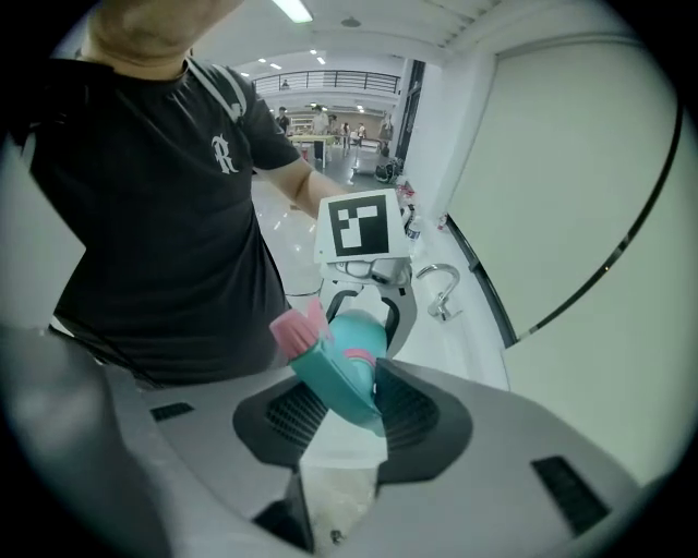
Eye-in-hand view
Question: Depth comparison between pixel (465,211) and pixel (482,252): which is farther?
Answer: Pixel (465,211)

Question: What's the z-distance of pixel (457,253) from the camera, in feet? Round it. Spell it out.
Answer: Six feet

Question: Of pixel (436,169) and pixel (416,194), which is a longer way from the camera?
Answer: Pixel (416,194)

Question: For this image, determine the depth of pixel (471,326). Give it in feet. Round it. Spell it out.
Answer: Four feet

Question: Please compute the straight-line distance between pixel (416,194) and pixel (471,326). Give it in feet. Round it. Spell it out.
Answer: Eight feet

Question: Find out if pixel (397,342) is farther than 0.43 feet from the camera
Answer: Yep

